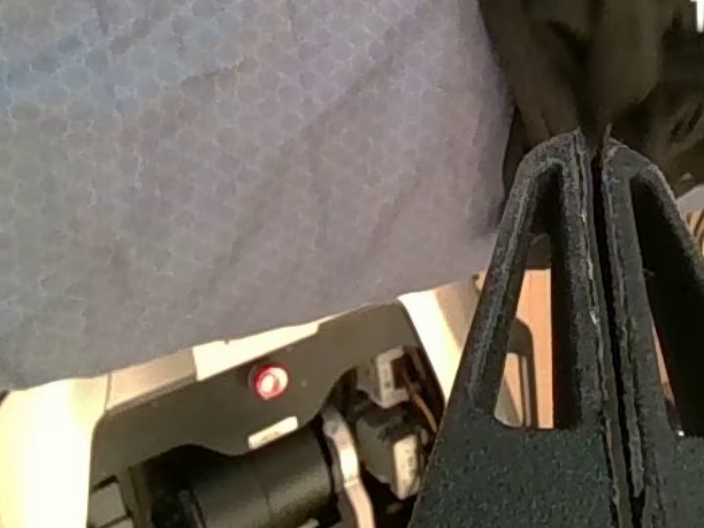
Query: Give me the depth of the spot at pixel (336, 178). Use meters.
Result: 0.299 meters.
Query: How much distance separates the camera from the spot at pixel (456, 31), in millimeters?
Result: 294 millimeters.
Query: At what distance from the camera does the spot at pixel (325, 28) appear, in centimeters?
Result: 27.1 centimeters.
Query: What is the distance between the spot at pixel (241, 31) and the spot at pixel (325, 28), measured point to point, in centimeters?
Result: 2.7 centimeters.
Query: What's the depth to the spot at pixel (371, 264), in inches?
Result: 13.3 inches.
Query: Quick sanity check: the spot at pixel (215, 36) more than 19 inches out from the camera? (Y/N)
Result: N.
